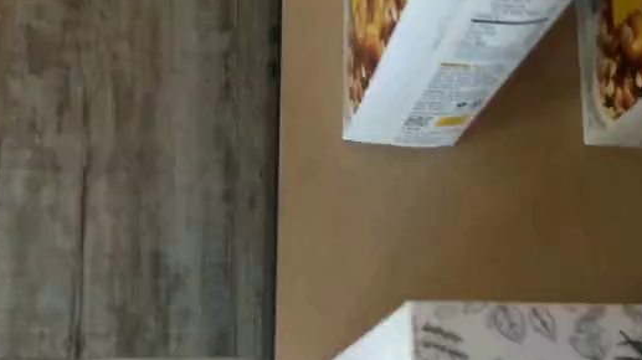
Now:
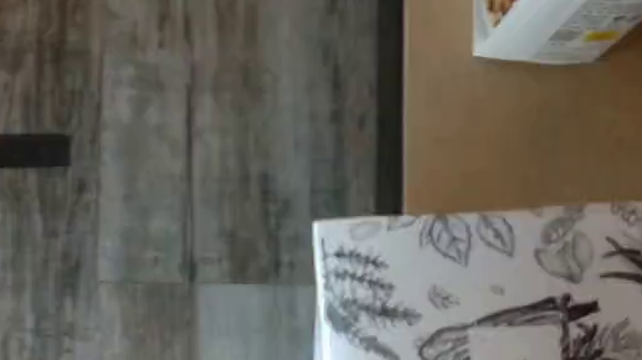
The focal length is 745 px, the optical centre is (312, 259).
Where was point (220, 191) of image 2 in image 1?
[111, 268]
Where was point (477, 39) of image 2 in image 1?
[345, 124]
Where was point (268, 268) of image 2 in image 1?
[157, 342]
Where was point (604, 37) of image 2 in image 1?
[454, 122]
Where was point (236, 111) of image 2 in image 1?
[130, 191]
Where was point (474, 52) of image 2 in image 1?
[344, 136]
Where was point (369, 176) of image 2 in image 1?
[258, 254]
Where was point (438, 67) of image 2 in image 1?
[310, 150]
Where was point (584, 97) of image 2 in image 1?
[445, 178]
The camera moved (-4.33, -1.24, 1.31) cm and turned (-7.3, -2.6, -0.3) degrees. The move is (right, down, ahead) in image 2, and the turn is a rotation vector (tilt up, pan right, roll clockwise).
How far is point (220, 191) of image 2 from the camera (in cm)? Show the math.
In image 1: (111, 268)
Lens distortion: small
With the camera's turn undone = (111, 268) rotated by (7.3, 2.6, 0.3) degrees = (146, 172)
Disparity in x = 146 − 220 = -74 px
Pixels from centre = 146 − 312 = -166 px
Depth = (focal length × move right − pixels from centre × move ahead) / disparity = (745 × (-4.33) − (-166) × 1.31) / (-74) = (-3225.85 − (-217.46)) / (-74) = -3008.39 / (-74) = 40.7 cm
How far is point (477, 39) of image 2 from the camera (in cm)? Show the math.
In image 1: (345, 124)
Lens distortion: small
With the camera's turn undone = (345, 124) rotated by (7.3, 2.6, 0.3) degrees = (382, 23)
Disparity in x = 382 − 477 = -95 px
Pixels from centre = 382 − 312 = 70 px
Depth = (focal length × move right − pixels from centre × move ahead) / disparity = (745 × (-4.33) − 70 × 1.31) / (-95) = (-3225.85 − 91.7) / (-95) = -3317.55 / (-95) = 34.9 cm
